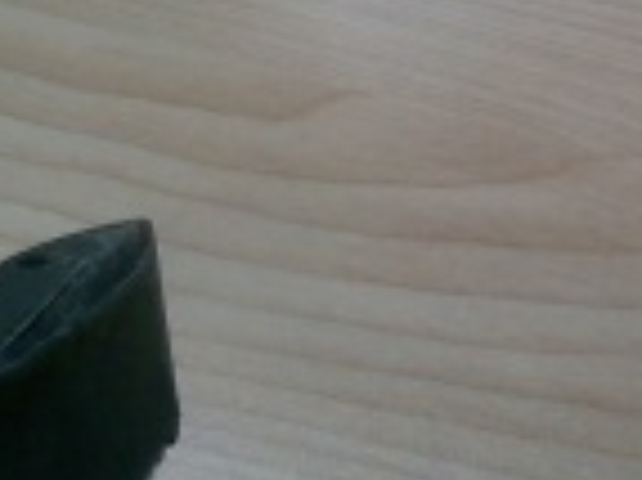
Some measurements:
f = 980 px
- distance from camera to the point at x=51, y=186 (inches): 7.7
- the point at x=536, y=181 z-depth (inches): 6.9
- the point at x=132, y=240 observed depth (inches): 3.5
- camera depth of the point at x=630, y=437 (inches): 5.4
